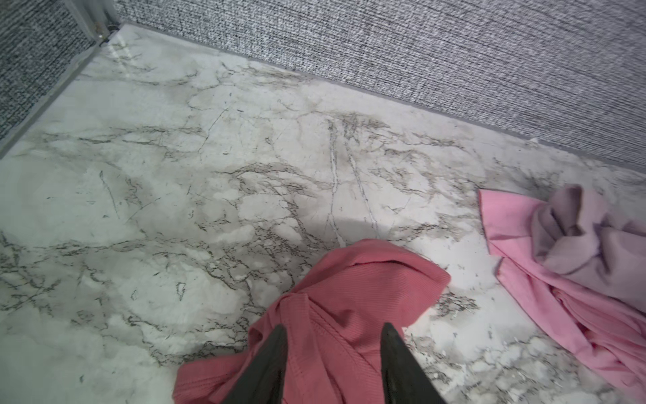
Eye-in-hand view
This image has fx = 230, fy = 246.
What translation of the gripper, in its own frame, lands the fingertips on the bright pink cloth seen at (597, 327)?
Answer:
Right: 12.8 in, then down: 6.1 in, then forward: 4.6 in.
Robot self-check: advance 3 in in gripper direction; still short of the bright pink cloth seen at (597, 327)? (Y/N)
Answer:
Y.
